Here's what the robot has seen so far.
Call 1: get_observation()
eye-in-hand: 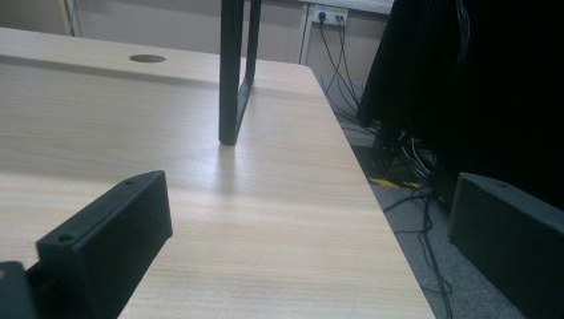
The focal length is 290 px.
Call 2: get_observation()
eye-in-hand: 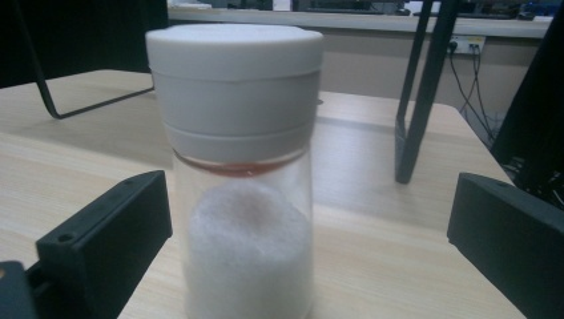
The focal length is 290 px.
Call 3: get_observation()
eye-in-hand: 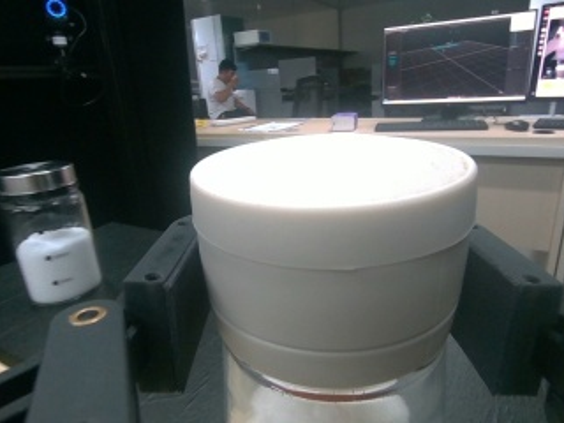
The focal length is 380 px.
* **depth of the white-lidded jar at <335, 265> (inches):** 2.3
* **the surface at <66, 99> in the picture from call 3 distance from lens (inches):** 52.5
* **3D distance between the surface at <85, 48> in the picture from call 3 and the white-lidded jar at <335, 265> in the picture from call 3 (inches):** 62.2
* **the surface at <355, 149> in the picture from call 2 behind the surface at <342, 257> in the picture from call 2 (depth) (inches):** 5.4
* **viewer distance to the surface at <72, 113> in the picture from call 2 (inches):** 16.3
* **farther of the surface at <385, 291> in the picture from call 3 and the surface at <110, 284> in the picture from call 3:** surface at <110, 284> in the picture from call 3
